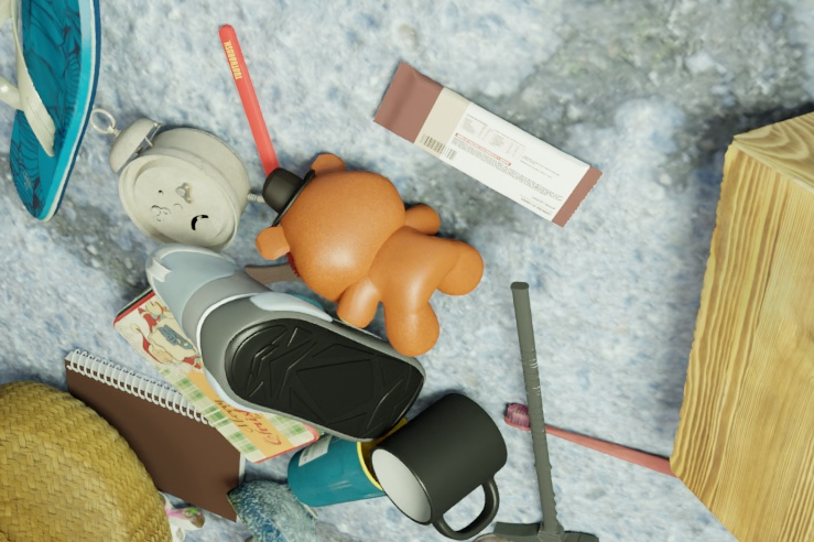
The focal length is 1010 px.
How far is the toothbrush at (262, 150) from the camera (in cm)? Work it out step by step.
Edge pixels: (235, 31), (275, 282)
True span across the line of sight: about 19.9 cm
Span in the image = sqrt((275 - 235)^2 + (282 - 31)^2) = 254 px
Depth = focal length * true span / span in the image = 1010 * 19.9 / 254 = 79.1 cm
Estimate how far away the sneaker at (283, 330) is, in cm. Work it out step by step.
Edge pixels: (145, 268), (410, 408)
True span across the line of sight: about 24.7 cm
Span in the image = sqrt((410 - 145)^2 + (408 - 268)^2) = 300 px
Depth = focal length * true span / span in the image = 1010 * 24.7 / 300 = 83.2 cm
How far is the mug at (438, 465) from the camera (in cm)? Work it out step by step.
Edge pixels: (411, 418), (490, 523)
True span across the line of sight: about 11.2 cm
Span in the image = sqrt((490 - 411)^2 + (523 - 418)^2) = 131 px
Depth = focal length * true span / span in the image = 1010 * 11.2 / 131 = 86.4 cm
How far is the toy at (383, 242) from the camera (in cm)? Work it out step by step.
Edge pixels: (278, 168), (455, 295)
True span across the line of sight: about 16.3 cm
Span in the image = sqrt((455 - 278)^2 + (295 - 168)^2) = 218 px
Depth = focal length * true span / span in the image = 1010 * 16.3 / 218 = 75.5 cm
